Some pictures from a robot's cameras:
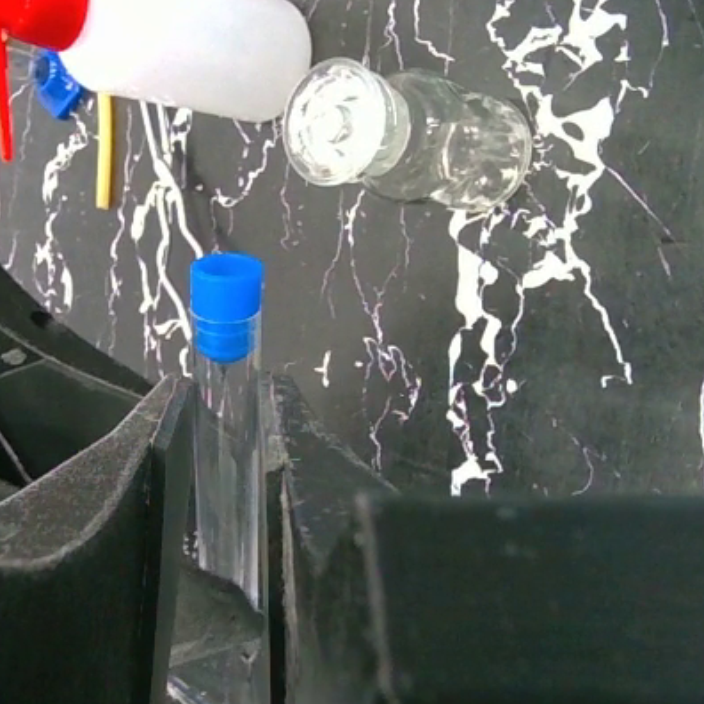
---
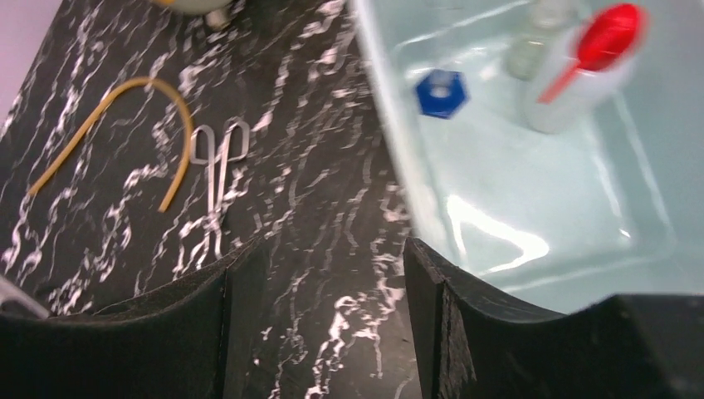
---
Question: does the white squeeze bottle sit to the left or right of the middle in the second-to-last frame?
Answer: Left

